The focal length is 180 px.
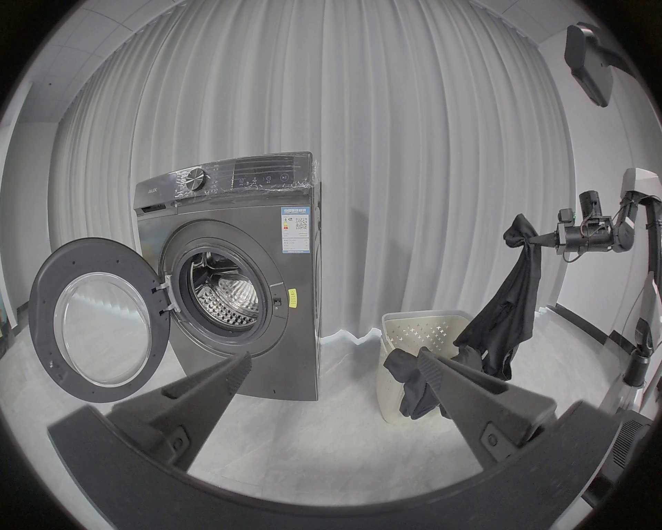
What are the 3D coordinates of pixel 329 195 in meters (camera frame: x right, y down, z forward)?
(-0.009, -0.317, 0.794)

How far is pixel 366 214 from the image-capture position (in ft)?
2.681

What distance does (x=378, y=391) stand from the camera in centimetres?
60.9

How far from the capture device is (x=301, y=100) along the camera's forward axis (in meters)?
0.687

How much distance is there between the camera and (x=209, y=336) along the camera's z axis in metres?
0.522

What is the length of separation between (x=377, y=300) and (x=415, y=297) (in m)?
0.219

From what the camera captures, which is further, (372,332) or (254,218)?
(372,332)

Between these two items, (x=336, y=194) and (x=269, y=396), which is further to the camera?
(x=336, y=194)

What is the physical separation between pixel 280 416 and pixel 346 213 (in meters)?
0.943

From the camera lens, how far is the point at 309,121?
2.381 ft

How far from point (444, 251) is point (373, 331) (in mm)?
638

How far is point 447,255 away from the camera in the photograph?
0.845 m

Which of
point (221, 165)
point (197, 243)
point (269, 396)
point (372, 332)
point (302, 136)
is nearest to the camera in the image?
point (221, 165)

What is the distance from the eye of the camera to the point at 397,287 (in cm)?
94.5

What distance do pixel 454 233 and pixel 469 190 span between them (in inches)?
9.99

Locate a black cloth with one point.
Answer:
[512,310]

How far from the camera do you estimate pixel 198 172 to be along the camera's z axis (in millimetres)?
360

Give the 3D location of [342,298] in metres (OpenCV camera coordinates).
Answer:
(0.064, 0.197, 1.012)
